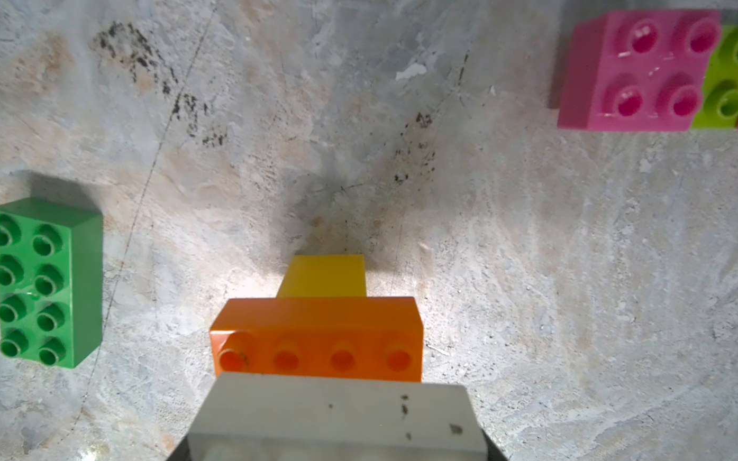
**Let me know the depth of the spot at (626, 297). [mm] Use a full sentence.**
The camera sees the spot at (626, 297) at a depth of 173 millimetres.

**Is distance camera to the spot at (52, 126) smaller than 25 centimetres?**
Yes.

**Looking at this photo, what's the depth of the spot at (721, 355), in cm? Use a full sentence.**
The distance between the lens and the spot at (721, 355) is 18.4 centimetres.

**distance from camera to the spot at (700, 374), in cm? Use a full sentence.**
The spot at (700, 374) appears at a camera distance of 18.7 centimetres.

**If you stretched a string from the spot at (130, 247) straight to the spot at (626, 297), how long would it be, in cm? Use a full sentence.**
The estimated distance from the spot at (626, 297) to the spot at (130, 247) is 22.5 centimetres.

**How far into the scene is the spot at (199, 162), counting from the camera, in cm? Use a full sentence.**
The camera is separated from the spot at (199, 162) by 14.3 centimetres.

